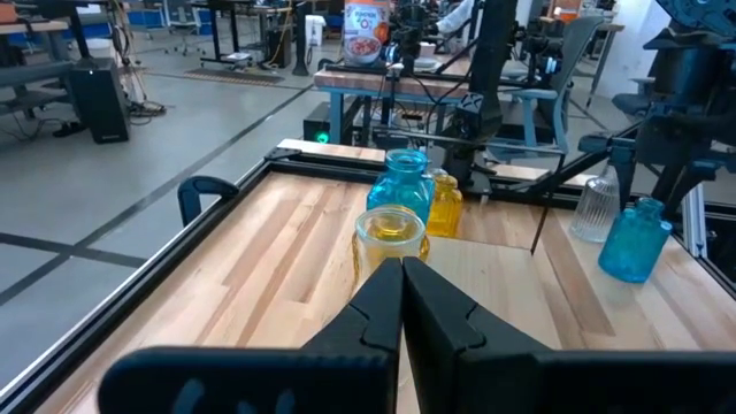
How long is the blue vase at (639, 230) please?
A. 7.9 cm B. 11.3 cm
-> B
Estimate how far from the lens the blue vase at (639, 230) is.
A. 48.7 cm B. 26.4 cm
-> A
